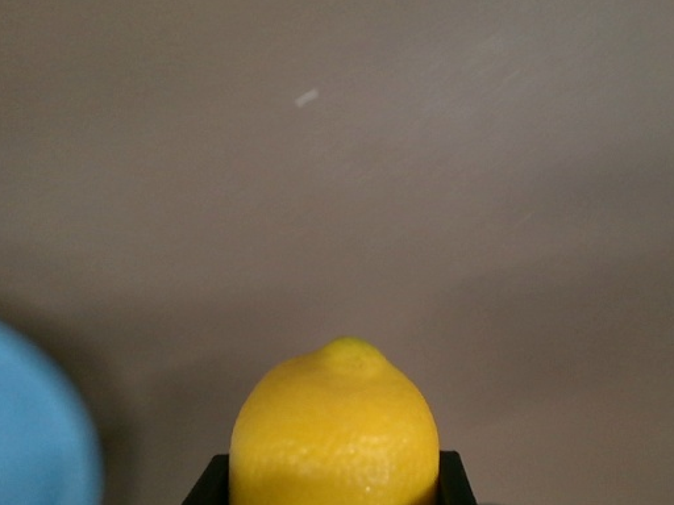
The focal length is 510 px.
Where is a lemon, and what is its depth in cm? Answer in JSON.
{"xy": [335, 451], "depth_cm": 12.2}
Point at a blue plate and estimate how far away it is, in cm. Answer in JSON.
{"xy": [21, 447], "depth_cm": 27.3}
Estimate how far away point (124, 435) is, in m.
0.29
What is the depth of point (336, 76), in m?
0.28
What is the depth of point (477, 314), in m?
0.31
